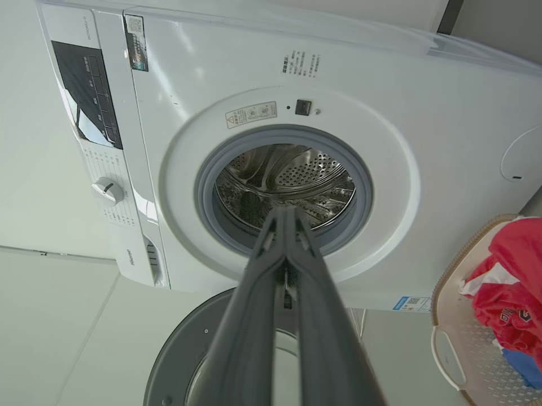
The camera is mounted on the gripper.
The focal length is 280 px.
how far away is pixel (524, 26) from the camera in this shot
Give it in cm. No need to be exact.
Roughly 56 centimeters.

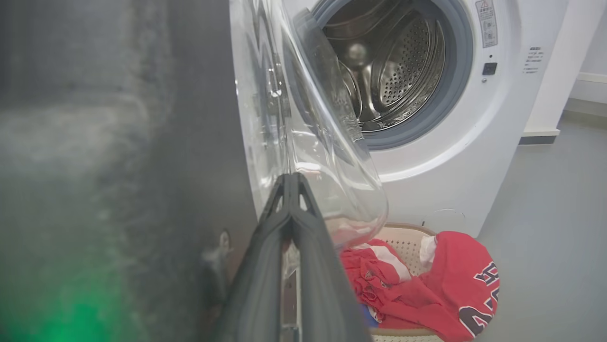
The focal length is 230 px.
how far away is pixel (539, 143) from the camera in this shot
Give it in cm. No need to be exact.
Roughly 109 centimeters.

